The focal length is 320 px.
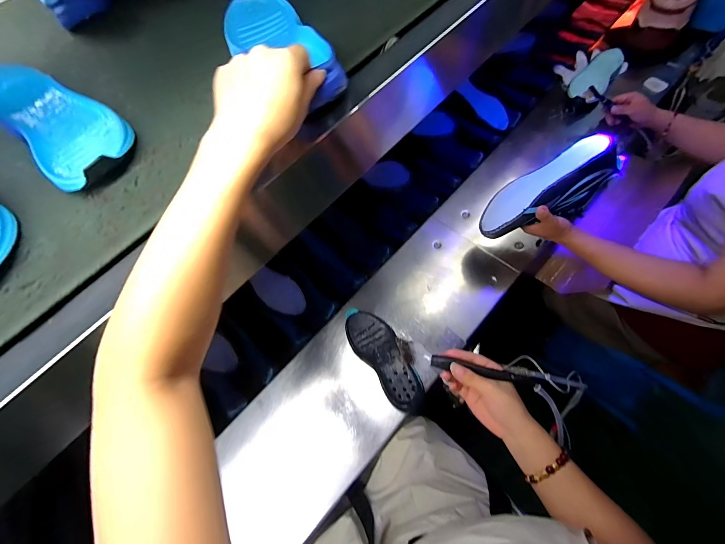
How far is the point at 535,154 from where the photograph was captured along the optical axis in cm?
81.4

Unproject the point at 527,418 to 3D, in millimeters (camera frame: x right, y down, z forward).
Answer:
(198, 176, 385)

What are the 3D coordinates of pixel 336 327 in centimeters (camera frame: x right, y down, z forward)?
(-5.5, 11.7, 68.1)

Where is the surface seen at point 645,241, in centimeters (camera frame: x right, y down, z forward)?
(61.0, -6.5, 68.8)

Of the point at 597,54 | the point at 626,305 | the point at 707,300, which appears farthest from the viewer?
the point at 597,54

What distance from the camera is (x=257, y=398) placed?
25.12 inches

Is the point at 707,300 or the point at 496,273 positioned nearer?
the point at 707,300

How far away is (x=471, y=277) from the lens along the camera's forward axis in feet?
2.306

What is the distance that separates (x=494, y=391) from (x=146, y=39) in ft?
2.488

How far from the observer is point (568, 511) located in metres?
0.352

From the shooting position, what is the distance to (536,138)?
0.836 meters

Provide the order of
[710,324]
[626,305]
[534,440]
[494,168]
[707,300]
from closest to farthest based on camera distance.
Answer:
[534,440], [707,300], [710,324], [626,305], [494,168]

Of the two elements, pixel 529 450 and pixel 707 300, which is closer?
pixel 529 450

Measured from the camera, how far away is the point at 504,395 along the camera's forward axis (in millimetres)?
393

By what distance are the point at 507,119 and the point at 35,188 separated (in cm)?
105.1

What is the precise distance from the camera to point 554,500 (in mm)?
363

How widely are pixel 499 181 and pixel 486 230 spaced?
254 mm

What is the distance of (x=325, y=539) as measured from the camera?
0.554 metres

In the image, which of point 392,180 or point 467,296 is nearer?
point 467,296

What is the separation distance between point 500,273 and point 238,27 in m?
0.625

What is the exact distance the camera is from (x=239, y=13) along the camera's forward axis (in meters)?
0.431

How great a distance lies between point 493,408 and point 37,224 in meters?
0.558

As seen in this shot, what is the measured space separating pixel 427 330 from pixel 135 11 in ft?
2.626
